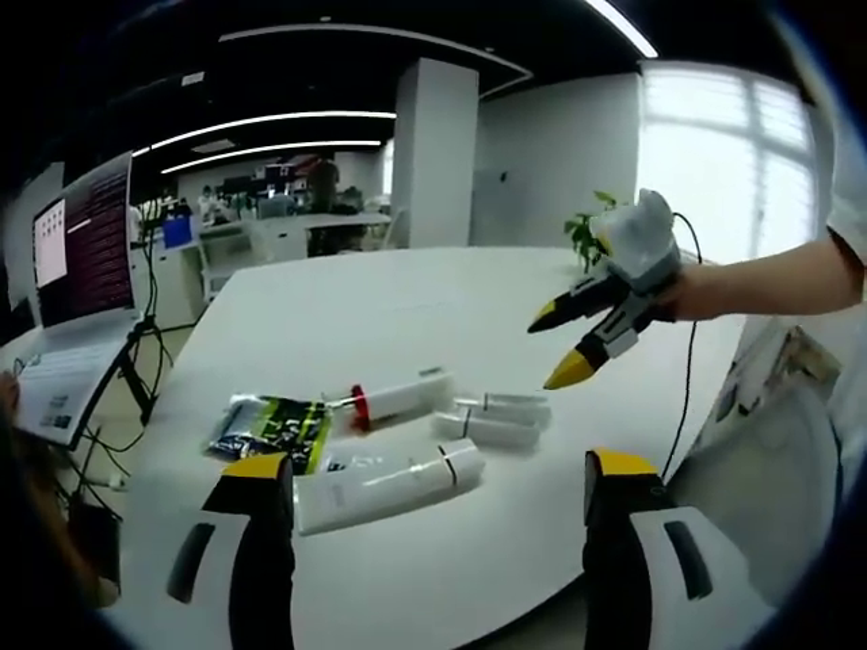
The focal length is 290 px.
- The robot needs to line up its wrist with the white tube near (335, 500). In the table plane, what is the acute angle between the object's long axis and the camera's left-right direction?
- ~17 degrees
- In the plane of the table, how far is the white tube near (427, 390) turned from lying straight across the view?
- ~34 degrees
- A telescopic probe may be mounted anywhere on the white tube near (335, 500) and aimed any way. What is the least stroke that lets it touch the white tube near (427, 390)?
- ~7.5 cm
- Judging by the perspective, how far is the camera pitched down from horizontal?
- ~26 degrees
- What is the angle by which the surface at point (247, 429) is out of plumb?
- ~89 degrees
